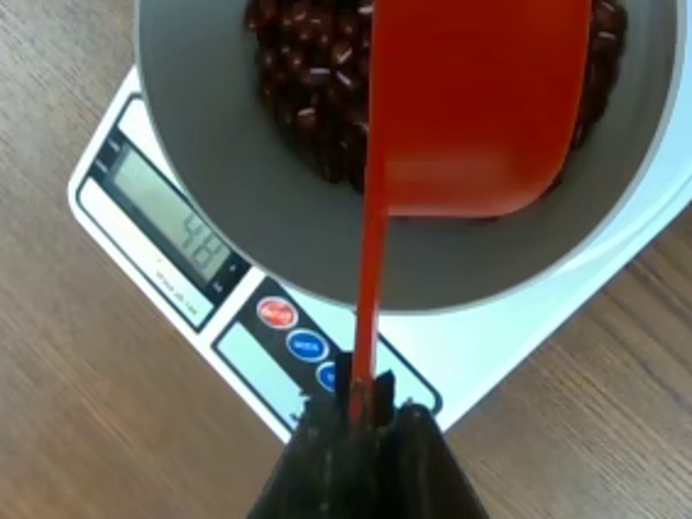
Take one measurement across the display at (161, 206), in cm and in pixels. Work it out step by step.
True span ≈ 5.1 cm
Edges: (120, 161), (220, 269)
Span in pixels = sqrt((220 - 120)^2 + (269 - 161)^2) = 147 px
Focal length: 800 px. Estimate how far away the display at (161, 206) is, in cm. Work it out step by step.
Distance = focal length * true span / span in pixels = 800 * 5.1 / 147 = 27.8 cm
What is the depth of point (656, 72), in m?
0.160
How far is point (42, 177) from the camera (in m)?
0.311
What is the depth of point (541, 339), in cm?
22.9
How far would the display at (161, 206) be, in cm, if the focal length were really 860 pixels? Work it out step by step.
Distance = focal length * true span / span in pixels = 860 * 5.1 / 147 = 29.8 cm
